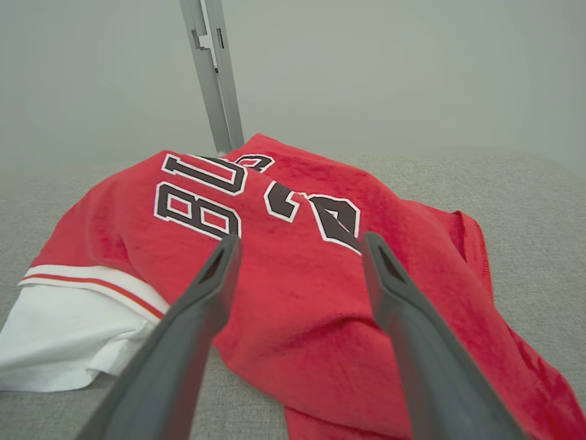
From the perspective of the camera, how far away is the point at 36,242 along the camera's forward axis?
0.282 metres

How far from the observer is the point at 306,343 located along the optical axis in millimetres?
156

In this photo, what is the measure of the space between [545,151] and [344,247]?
784 mm

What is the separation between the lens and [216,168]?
0.212 meters

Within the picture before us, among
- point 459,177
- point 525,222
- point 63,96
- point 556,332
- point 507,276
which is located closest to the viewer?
point 556,332

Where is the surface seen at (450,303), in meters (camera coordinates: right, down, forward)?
(0.095, 0.051, 0.182)

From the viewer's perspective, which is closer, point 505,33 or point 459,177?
point 459,177

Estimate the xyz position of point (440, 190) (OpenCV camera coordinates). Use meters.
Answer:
(0.157, -0.031, 0.321)

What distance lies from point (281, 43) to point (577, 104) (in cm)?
64.7

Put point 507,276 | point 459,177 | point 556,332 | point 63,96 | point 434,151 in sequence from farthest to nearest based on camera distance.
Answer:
point 63,96 > point 434,151 > point 459,177 > point 507,276 > point 556,332

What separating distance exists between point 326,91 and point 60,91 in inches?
24.26

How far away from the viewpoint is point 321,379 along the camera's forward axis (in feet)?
0.490

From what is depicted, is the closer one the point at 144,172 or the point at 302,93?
the point at 144,172

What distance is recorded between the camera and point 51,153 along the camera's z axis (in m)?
0.778

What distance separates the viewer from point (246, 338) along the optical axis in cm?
16.3

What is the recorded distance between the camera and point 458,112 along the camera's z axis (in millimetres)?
658

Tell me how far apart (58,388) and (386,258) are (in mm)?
210

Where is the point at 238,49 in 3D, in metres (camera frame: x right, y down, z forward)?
(-0.111, -0.347, 0.607)

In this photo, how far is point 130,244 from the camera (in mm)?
200

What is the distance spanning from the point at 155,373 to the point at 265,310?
0.343 ft

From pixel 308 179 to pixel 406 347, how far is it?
0.657 feet

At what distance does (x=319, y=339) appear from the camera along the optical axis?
154 mm

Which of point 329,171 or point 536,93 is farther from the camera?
point 536,93
